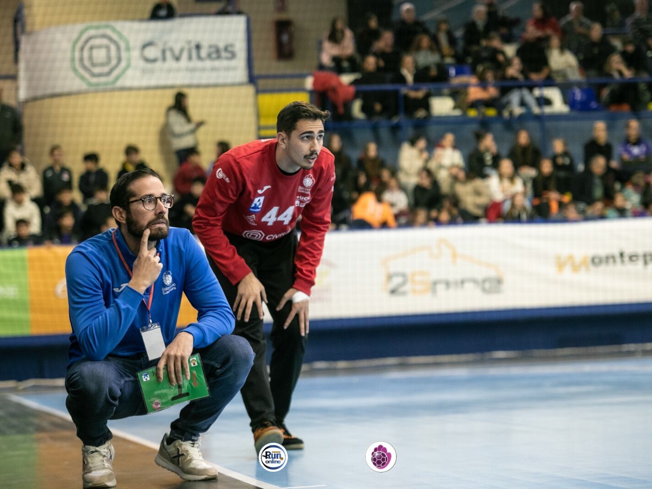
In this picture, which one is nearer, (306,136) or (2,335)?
(306,136)

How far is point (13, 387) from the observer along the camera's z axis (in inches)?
437

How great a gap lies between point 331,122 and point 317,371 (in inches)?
209

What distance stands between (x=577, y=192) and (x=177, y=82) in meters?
6.06

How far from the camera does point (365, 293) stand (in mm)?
11703

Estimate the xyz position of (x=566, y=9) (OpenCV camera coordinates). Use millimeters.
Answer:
(5369, -5241, 22358)

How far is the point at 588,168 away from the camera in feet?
47.7

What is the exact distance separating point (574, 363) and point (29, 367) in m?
6.10

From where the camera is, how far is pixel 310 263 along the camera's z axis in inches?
229

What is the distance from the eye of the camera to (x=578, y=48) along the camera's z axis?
18.2 meters

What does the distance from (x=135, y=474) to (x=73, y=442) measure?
155 centimetres

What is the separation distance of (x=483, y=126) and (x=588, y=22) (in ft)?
14.6

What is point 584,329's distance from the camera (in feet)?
40.7

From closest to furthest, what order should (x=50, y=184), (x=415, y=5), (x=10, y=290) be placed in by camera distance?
(x=10, y=290)
(x=50, y=184)
(x=415, y=5)

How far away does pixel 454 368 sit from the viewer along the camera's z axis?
35.9 ft

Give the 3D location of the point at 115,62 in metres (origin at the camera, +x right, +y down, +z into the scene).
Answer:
(-3.07, -2.65, 14.60)

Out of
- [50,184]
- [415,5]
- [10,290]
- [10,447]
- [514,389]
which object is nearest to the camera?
[10,447]

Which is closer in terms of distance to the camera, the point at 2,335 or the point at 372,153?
the point at 2,335

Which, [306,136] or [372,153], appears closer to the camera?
[306,136]

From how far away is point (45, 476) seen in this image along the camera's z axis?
16.8 feet

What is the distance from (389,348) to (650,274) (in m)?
3.29

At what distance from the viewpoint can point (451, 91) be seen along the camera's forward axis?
17.4 m

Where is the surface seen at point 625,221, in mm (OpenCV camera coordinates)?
(3606, -279, 12093)
